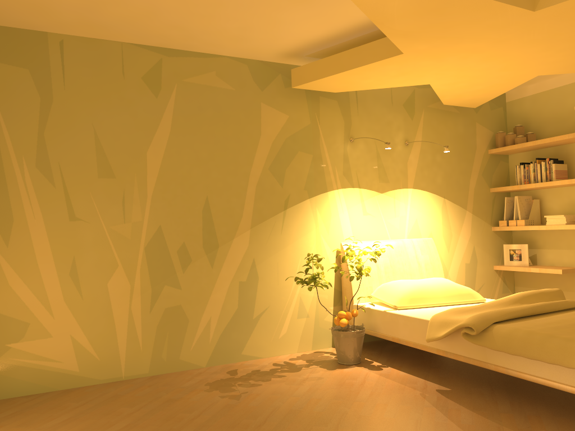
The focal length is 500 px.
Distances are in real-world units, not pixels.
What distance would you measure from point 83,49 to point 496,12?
8.73 ft

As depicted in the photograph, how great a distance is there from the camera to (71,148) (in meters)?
3.39

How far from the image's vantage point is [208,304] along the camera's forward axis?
3.77 metres

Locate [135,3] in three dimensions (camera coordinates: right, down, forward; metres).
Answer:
(-0.91, -1.27, 2.99)

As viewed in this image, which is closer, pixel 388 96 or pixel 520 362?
pixel 520 362

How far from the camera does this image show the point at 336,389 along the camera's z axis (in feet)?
10.3

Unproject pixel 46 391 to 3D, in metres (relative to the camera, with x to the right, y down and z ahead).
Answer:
(-1.58, 1.15, 3.26)

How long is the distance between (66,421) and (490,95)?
4.11 meters

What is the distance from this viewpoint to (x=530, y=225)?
16.0ft

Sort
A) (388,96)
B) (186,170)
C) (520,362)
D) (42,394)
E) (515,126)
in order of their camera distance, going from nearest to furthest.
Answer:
1. (520,362)
2. (42,394)
3. (186,170)
4. (388,96)
5. (515,126)

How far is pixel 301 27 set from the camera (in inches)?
135

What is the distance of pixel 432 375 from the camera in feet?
11.0

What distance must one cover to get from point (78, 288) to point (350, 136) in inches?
99.5

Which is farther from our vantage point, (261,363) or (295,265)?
(295,265)

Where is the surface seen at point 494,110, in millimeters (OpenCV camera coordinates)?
(2184, -1108, 5241)

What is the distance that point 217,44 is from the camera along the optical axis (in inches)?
145

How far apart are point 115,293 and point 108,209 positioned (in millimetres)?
587

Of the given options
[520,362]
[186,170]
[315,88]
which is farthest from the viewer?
[315,88]

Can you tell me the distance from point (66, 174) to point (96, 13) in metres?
1.07

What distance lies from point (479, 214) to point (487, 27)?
256cm

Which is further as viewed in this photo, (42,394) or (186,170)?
(186,170)

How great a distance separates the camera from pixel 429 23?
9.29 feet

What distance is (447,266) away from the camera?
15.9ft
